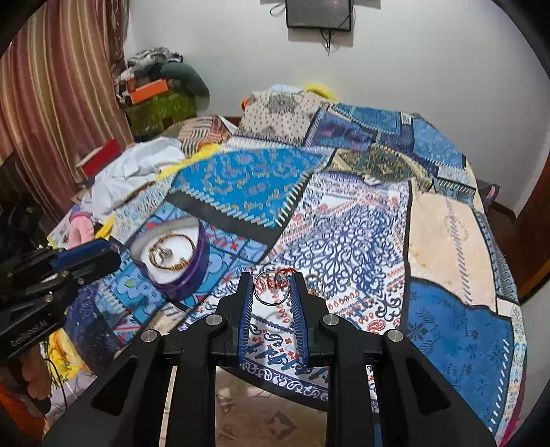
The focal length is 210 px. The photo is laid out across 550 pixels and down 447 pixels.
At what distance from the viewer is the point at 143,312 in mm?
192

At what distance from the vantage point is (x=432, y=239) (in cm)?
21.9

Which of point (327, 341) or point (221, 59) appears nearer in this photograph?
point (327, 341)

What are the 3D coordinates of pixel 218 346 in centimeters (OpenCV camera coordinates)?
(-1.8, 4.3, 6.8)

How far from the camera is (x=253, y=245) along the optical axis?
0.854ft

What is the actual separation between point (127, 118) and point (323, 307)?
1970 mm

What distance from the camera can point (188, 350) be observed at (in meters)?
0.06

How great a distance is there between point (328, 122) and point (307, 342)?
2.115ft

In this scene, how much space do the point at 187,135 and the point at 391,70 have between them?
1.30 metres

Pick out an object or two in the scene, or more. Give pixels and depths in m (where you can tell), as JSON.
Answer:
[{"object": "silver ring", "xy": [272, 288]}, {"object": "patchwork quilt", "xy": [361, 220], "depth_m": 0.217}]

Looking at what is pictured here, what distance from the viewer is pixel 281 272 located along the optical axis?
0.619ft

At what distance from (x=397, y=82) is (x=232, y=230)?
1.42 metres

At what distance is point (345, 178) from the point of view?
0.33 m

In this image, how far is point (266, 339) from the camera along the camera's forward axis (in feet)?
0.47

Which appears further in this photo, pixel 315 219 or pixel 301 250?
pixel 315 219

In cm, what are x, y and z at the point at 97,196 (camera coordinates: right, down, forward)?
(-65.2, -11.9, 61.5)

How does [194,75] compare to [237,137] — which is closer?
[237,137]

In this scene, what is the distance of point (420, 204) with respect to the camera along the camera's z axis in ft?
0.84
